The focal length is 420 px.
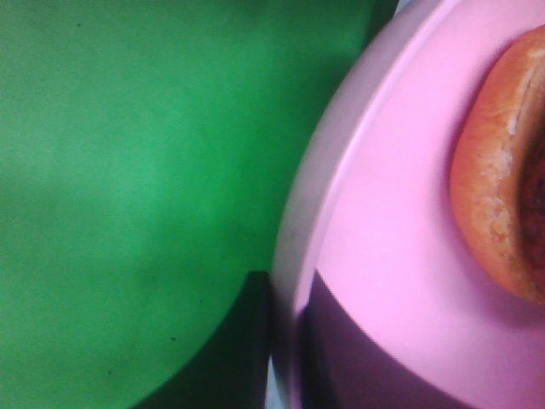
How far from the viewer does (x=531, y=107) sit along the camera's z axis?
5.10 inches

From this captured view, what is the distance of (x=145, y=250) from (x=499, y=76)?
0.509 feet

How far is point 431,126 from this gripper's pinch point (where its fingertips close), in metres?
0.07

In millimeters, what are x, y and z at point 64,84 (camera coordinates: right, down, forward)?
(-78, -39, 162)

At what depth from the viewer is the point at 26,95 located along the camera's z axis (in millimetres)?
155

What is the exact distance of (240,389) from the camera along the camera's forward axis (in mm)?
64

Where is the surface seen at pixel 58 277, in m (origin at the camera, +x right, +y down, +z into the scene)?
(-0.087, 0.036, 0.175)

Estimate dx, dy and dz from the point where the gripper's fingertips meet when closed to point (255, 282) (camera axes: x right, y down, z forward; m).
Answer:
(-0.004, -0.008, -0.014)

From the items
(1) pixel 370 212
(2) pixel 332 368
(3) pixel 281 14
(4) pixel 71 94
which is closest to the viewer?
(2) pixel 332 368

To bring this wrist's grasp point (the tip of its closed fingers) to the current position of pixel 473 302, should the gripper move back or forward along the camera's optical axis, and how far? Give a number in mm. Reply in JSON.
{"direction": "forward", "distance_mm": 41}

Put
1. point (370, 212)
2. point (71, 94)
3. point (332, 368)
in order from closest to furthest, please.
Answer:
point (332, 368)
point (370, 212)
point (71, 94)

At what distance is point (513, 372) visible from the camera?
0.17 meters

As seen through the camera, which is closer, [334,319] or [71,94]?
[334,319]

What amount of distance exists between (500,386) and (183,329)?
14.2 centimetres

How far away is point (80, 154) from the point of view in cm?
17.0

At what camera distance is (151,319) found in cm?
20.3

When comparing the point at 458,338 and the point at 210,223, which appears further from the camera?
the point at 210,223

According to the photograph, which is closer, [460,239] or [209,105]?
[460,239]

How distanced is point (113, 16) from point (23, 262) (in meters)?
0.10

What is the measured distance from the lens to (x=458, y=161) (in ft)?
0.46

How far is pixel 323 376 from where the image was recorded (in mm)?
70

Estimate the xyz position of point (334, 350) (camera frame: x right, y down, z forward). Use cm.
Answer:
(1.1, 2.9, 7.8)

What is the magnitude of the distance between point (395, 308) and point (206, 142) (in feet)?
0.36

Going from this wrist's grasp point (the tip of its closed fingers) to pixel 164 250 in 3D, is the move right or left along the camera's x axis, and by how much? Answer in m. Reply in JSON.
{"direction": "left", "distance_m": 0.051}

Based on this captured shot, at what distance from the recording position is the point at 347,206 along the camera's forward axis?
123 mm

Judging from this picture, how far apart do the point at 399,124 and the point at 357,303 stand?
56 mm
